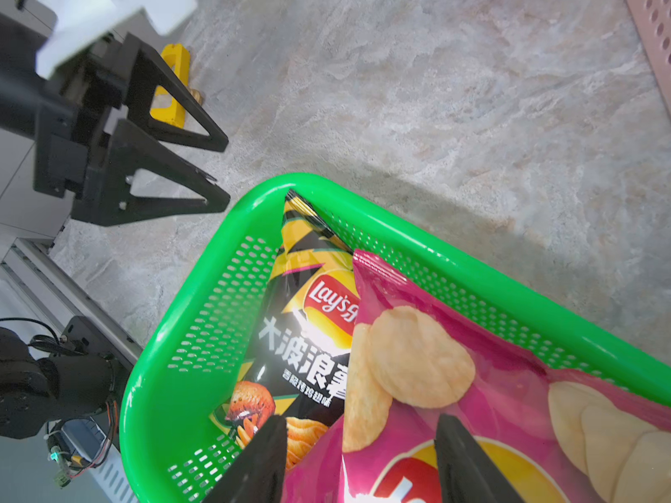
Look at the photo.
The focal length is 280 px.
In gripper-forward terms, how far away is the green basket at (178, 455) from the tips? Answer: Roughly 8.6 cm ahead of the tips.
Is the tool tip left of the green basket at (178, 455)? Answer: no
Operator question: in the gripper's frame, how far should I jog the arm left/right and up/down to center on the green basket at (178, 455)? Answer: Go 16.0 cm to the left and 15.7 cm down.
